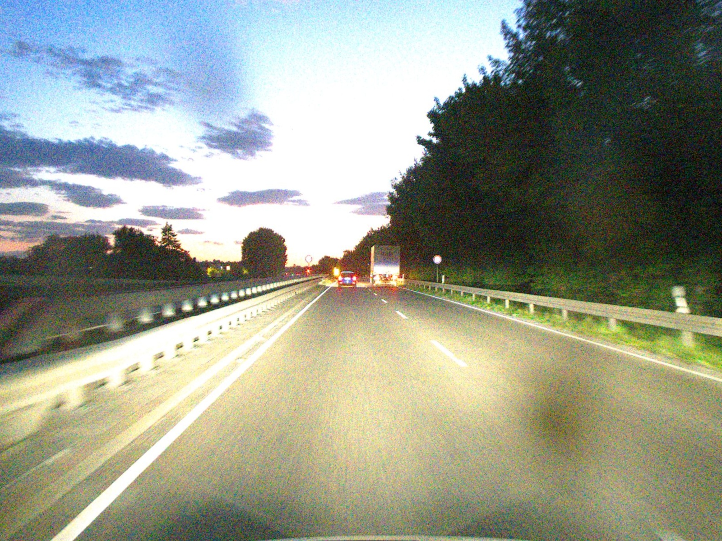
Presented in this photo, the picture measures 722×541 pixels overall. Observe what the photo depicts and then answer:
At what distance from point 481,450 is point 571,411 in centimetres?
220

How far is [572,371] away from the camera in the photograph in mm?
11621

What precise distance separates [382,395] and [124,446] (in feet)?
12.2

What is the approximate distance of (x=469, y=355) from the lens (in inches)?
534

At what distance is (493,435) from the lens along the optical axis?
7027mm

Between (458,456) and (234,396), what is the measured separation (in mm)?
3691

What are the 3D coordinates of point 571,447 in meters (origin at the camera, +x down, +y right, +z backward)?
(1.52, 1.89, -6.54)

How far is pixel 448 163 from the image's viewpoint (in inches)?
1795

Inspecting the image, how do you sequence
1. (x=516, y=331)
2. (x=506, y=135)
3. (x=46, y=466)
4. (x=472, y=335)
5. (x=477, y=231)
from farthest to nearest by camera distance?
(x=477, y=231)
(x=506, y=135)
(x=516, y=331)
(x=472, y=335)
(x=46, y=466)

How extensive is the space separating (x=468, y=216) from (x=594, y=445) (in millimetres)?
37461

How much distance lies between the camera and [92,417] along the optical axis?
23.2ft

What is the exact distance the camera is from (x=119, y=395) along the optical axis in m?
8.27

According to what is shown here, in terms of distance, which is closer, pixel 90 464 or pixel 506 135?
pixel 90 464

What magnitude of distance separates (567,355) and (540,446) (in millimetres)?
7735

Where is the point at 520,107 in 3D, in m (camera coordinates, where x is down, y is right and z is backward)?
(-6.02, 6.16, -28.08)

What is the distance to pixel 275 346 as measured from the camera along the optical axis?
15167 mm

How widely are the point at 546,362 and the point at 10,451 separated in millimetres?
9287

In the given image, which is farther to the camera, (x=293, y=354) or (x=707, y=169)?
(x=707, y=169)

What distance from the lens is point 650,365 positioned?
1245 centimetres

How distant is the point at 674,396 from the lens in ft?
31.3

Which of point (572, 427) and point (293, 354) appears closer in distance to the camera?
point (572, 427)

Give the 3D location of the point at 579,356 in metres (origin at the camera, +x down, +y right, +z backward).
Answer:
(1.55, 4.13, -13.75)

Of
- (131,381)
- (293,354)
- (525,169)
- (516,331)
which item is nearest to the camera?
(131,381)
